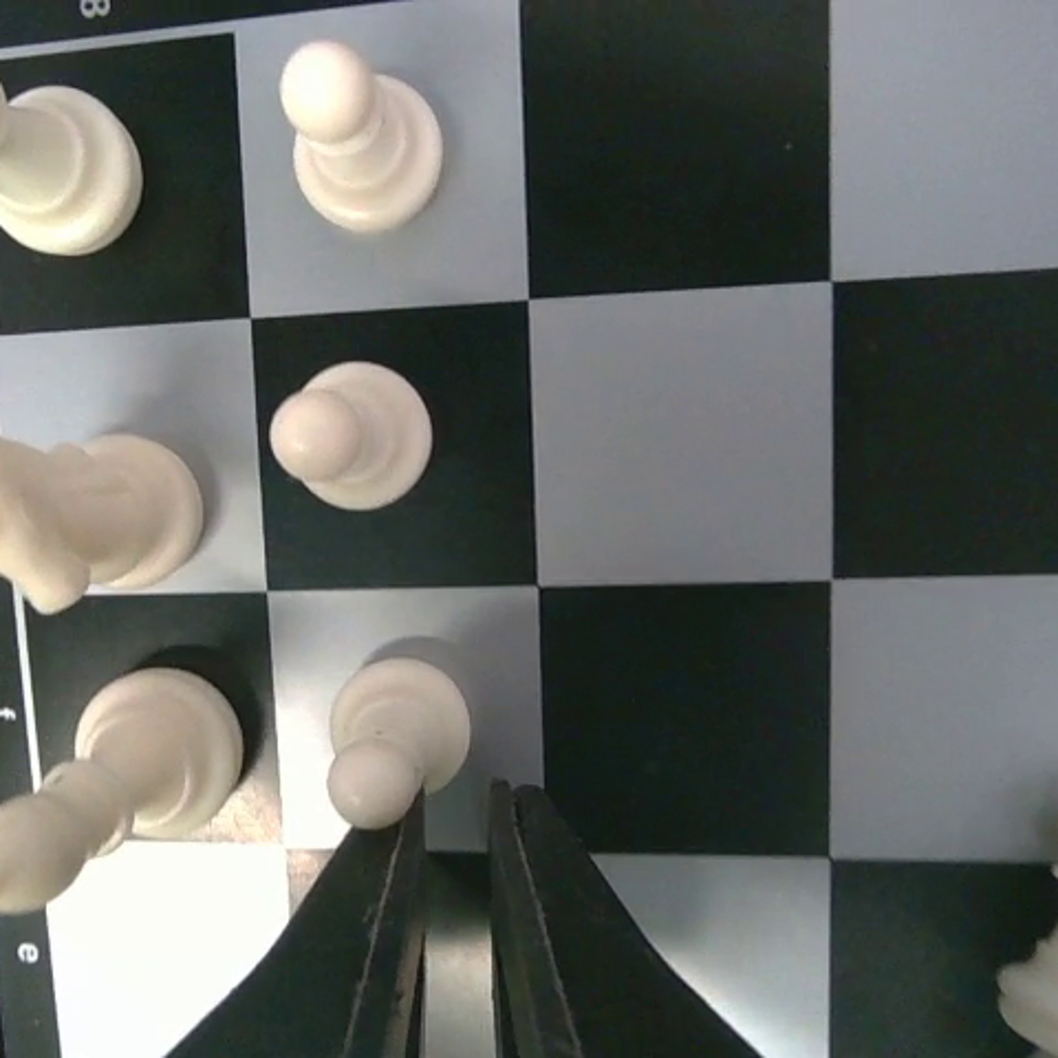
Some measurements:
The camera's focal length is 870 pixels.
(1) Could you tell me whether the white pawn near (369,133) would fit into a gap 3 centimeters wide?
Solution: Yes.
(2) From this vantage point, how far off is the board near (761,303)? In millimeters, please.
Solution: 91 millimeters.
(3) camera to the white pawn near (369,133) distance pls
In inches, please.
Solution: 3 inches.
